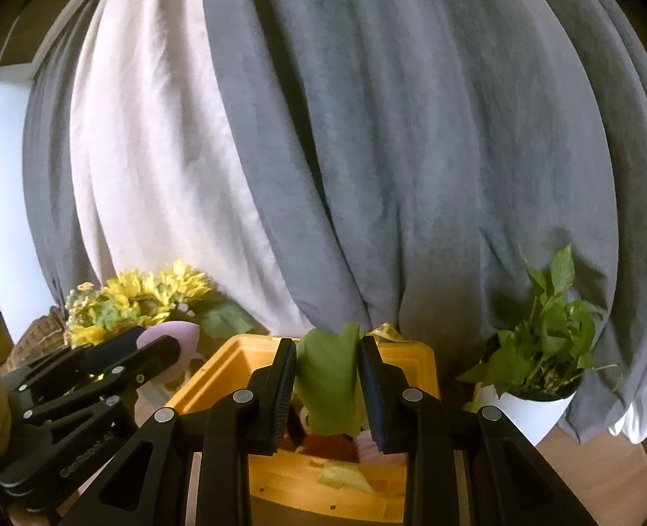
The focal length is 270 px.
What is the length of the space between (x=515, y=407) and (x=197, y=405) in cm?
35.8

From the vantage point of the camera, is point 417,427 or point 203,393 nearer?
point 417,427

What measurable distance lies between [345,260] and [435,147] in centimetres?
19.2

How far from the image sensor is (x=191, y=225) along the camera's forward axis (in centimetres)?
38.4

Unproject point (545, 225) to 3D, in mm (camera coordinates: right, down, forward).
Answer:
(261, -47, 234)

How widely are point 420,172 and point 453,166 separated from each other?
0.121 ft

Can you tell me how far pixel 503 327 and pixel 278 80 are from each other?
504 mm

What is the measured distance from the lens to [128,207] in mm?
399

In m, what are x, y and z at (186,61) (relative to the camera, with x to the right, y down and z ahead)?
(-0.246, -0.365, 0.333)

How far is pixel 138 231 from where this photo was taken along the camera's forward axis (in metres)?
0.413

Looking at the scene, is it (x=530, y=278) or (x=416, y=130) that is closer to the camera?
(x=530, y=278)

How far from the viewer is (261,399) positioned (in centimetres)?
7.6

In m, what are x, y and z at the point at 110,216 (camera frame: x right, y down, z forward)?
(-0.430, -0.100, 0.410)

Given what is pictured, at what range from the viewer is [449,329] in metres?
0.329

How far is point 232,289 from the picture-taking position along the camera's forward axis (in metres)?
0.422

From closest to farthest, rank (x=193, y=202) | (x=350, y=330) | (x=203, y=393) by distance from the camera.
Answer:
(x=350, y=330)
(x=203, y=393)
(x=193, y=202)

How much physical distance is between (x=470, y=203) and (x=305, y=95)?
0.238 m

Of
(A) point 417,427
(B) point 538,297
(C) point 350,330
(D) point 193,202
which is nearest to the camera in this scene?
(A) point 417,427

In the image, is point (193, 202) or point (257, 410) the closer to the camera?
point (257, 410)

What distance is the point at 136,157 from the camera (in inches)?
14.83

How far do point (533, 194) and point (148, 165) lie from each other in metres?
0.590

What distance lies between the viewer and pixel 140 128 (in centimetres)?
36.2

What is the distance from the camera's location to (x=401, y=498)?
0.150m
